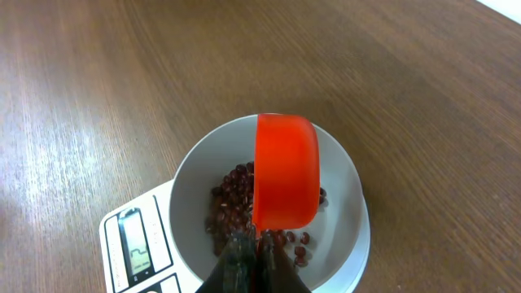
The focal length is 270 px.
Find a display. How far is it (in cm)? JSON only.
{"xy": [134, 235], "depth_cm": 23.2}
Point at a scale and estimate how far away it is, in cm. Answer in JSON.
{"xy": [145, 268], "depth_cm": 21.7}
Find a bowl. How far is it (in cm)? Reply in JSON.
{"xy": [225, 149], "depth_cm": 20.3}
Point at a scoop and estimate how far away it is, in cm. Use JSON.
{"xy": [295, 194], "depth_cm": 10.1}
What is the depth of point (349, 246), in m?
0.145
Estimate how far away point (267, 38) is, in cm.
36.6
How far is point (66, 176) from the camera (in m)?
0.296
